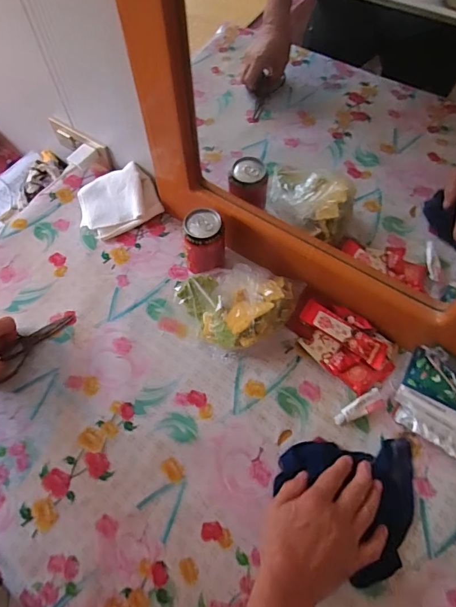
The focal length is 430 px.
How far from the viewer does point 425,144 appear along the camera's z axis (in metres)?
0.80

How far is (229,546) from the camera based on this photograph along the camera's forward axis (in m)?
0.55

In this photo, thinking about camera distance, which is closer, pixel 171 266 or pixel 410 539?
pixel 410 539

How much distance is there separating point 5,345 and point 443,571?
62.6cm

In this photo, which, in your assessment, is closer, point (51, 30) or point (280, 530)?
point (280, 530)

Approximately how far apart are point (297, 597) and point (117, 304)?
42.6cm

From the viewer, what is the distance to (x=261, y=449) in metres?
0.59

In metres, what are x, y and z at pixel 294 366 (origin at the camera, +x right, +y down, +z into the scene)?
(0.093, 0.083, 0.635)

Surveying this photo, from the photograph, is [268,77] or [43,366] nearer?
[43,366]

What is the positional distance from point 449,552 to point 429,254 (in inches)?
15.49

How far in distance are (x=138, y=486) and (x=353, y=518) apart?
0.26 meters

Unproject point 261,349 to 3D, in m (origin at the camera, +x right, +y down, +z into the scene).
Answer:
(0.046, 0.061, 0.634)

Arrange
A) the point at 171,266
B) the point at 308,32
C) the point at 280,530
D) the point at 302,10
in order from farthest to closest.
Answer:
1. the point at 302,10
2. the point at 308,32
3. the point at 171,266
4. the point at 280,530

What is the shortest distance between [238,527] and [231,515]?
0.01 metres

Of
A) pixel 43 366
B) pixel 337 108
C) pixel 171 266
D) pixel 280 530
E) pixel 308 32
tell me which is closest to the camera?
pixel 280 530

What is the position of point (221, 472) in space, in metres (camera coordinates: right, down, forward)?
(-0.011, 0.208, 0.578)

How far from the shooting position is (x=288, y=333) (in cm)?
62.8

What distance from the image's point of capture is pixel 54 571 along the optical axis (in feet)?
1.77

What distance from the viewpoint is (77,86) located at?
66.6 cm

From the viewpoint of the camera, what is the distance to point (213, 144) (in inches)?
31.37

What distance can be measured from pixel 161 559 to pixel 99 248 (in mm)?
449

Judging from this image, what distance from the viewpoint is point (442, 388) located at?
57.1 cm

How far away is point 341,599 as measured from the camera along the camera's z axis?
533mm
